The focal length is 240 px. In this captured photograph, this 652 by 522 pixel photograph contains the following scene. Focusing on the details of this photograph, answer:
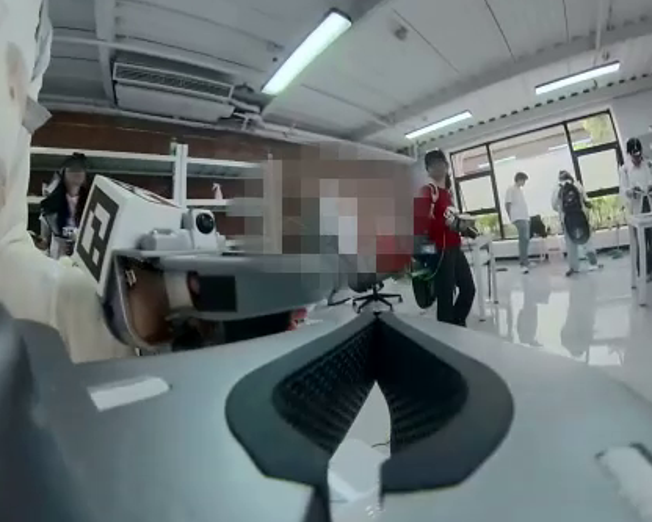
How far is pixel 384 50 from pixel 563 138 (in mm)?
4022

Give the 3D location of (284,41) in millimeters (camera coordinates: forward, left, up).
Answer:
(1725, 537, 2064)

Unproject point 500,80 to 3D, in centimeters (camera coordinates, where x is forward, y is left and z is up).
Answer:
(184.5, -212.1, 217.2)

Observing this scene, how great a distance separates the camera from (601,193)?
2418 mm

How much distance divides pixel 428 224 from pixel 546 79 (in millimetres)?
3330

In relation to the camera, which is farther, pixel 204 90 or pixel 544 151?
pixel 544 151

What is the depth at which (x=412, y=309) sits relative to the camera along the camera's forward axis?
2.791 metres

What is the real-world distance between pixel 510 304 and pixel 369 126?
3.621 metres

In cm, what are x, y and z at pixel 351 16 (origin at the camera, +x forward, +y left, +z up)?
(130.4, -9.7, 198.0)

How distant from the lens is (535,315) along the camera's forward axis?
177.0 centimetres

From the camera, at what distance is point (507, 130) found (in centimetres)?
340.7

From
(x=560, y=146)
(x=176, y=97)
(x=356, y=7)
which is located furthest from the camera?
(x=560, y=146)

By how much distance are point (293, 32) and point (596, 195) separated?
18.119 ft

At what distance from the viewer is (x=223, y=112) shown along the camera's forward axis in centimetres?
249.5

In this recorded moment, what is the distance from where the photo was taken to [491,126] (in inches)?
136.78

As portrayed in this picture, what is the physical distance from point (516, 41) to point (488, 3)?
0.778 metres

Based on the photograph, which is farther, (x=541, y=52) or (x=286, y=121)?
(x=286, y=121)

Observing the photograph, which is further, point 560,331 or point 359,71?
point 359,71

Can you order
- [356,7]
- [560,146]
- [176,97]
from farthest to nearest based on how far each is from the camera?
[560,146]
[176,97]
[356,7]

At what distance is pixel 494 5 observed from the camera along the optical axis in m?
0.940

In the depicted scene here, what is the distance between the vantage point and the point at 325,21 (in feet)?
3.782

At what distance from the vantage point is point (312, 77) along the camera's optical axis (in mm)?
2352

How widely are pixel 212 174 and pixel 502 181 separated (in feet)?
17.351
